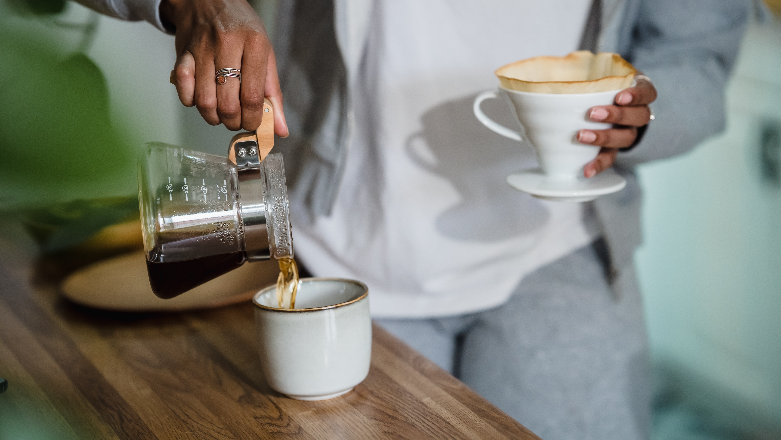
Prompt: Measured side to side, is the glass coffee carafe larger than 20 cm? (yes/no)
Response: no

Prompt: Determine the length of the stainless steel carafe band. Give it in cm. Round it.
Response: Roughly 9 cm.

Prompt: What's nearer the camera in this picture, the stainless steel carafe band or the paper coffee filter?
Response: Looks like the stainless steel carafe band.

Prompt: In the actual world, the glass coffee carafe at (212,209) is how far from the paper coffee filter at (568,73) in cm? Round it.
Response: Looks like 38 cm.

